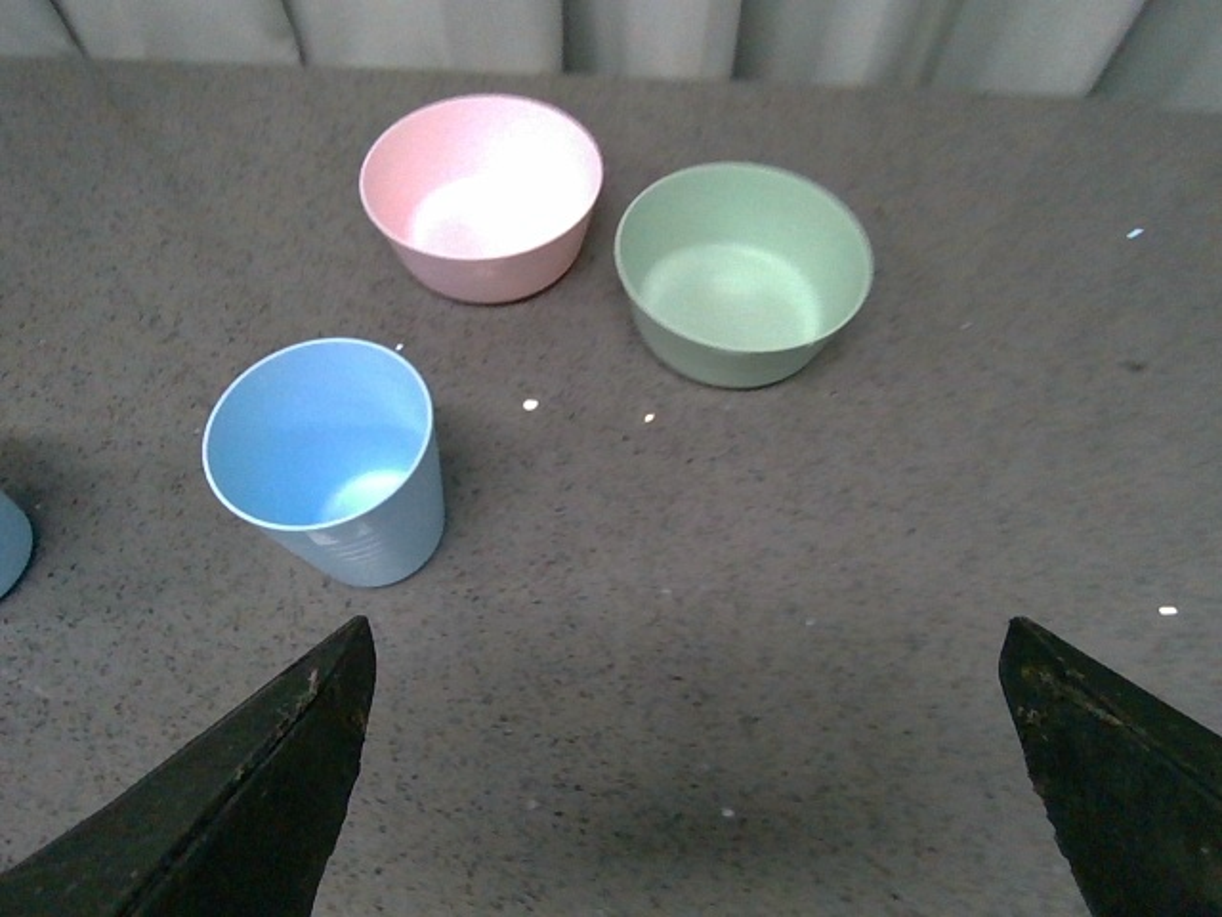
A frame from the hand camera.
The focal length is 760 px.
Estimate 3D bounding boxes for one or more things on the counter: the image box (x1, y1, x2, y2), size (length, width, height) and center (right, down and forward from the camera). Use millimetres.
1. blue plastic cup: [202, 338, 445, 586], [76, 76, 81], [-99, 9, 292] mm
2. green bowl: [615, 162, 873, 388], [115, 115, 46], [62, -84, 372] mm

